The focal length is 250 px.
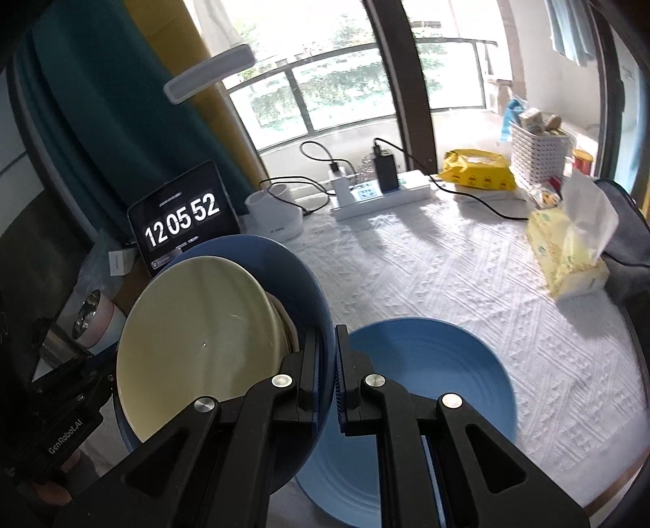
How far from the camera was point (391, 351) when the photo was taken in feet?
0.752

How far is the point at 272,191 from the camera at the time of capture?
0.470 m

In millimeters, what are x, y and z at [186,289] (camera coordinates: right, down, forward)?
(-84, 15, 141)

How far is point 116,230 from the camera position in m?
0.519

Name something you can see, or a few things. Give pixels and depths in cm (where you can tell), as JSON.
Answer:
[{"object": "tissue pack", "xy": [569, 252]}, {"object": "dark blue bowl", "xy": [284, 276], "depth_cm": 14.4}, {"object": "cream bowl", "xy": [195, 345], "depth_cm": 14.7}, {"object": "white basket", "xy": [536, 150]}, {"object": "light blue plate", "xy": [427, 386], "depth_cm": 20.2}, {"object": "power strip", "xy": [378, 195], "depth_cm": 42.2}]

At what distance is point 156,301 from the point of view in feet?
0.455

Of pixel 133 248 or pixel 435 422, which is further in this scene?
pixel 133 248

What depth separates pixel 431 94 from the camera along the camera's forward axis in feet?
4.956

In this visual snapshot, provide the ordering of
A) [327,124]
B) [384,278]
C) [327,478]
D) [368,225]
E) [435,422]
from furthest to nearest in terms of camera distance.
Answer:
[327,124], [368,225], [384,278], [327,478], [435,422]

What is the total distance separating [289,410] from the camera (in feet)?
0.225

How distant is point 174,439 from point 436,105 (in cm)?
227.2

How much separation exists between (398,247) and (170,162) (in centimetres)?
49.9

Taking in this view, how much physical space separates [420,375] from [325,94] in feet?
6.484

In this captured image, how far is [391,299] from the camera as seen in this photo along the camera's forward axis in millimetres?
297

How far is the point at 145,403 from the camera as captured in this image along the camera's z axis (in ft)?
0.351

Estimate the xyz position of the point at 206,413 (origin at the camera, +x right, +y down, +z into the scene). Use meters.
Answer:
(-0.035, 0.045, 0.061)

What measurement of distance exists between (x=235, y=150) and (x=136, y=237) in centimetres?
30.2

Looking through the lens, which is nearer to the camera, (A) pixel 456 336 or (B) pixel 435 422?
(B) pixel 435 422
